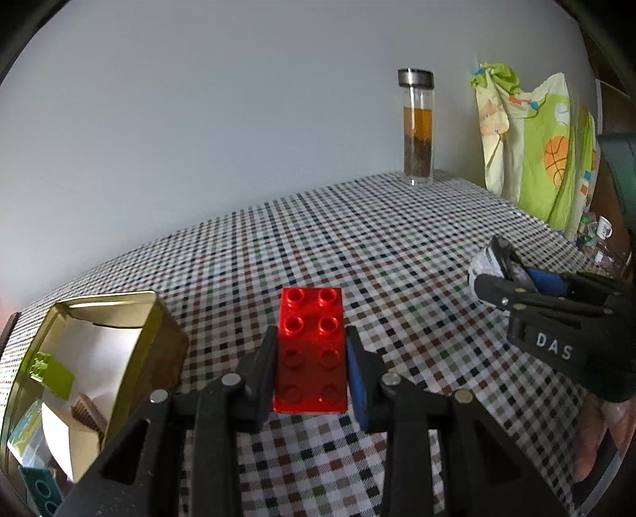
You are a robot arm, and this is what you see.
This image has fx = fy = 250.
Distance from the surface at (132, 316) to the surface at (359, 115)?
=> approx. 0.436 m
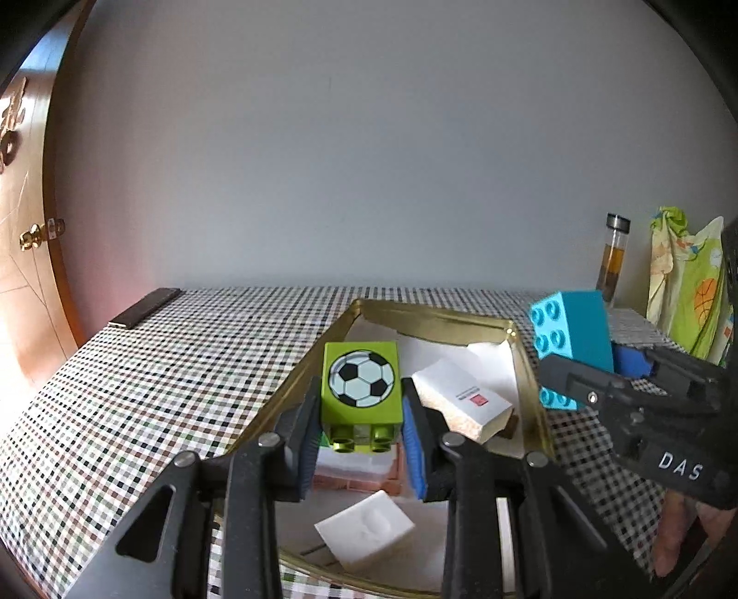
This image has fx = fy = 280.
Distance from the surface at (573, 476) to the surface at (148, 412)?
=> approx. 0.396 m
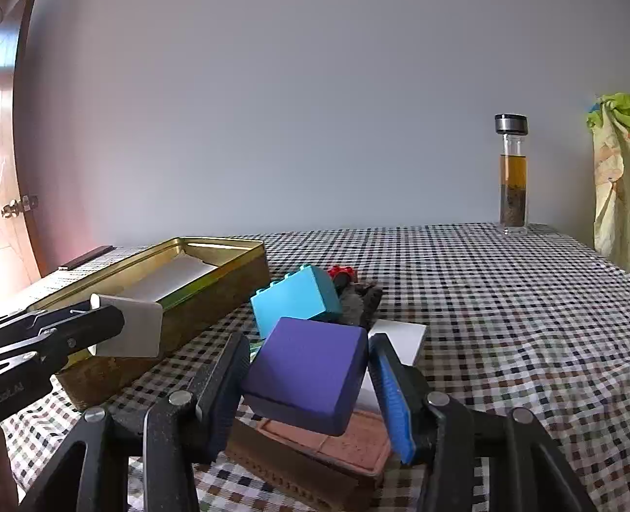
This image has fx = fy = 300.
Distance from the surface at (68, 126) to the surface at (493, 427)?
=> approx. 1.103 m
